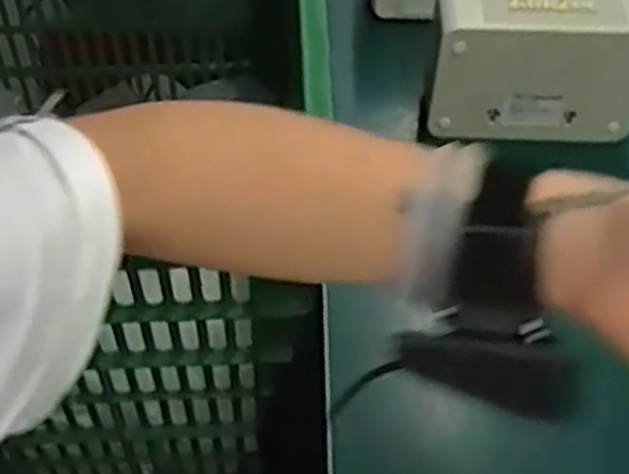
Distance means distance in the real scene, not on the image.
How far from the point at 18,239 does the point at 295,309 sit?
0.291m

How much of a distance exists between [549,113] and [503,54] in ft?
0.214

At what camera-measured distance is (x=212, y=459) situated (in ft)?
2.455

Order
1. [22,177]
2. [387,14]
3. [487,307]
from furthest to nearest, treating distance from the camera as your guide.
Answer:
[387,14], [487,307], [22,177]

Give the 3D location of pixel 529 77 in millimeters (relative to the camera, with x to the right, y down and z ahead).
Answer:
(139, -103, 572)

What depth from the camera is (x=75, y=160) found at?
0.331 m

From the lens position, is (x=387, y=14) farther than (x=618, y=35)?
Yes

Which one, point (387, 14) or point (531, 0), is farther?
point (387, 14)

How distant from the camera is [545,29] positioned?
54.4cm

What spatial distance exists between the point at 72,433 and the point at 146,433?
6.0 cm

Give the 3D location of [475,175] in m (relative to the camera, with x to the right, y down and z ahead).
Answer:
(0.061, -0.023, 0.335)

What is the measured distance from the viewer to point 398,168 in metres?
0.346

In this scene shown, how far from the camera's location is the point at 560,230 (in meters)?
0.320

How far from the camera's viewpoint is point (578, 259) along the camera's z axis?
32.1cm

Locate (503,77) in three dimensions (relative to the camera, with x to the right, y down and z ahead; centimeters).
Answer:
(12.2, -10.3, 57.3)

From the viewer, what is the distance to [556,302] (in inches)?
13.04

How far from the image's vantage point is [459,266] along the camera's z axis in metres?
0.341

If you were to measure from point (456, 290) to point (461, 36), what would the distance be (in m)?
0.249

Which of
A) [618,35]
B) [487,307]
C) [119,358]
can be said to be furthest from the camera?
[119,358]

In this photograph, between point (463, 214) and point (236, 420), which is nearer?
point (463, 214)

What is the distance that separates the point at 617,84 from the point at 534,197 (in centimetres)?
28.5

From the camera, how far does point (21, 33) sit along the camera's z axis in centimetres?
90.5

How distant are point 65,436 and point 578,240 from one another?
50.2 centimetres
